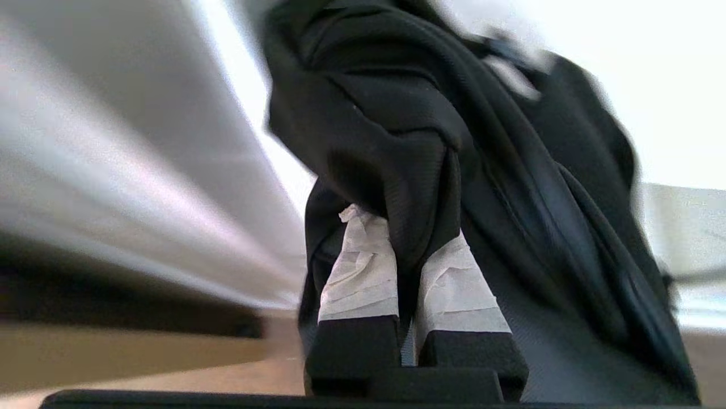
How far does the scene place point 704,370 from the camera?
0.775 m
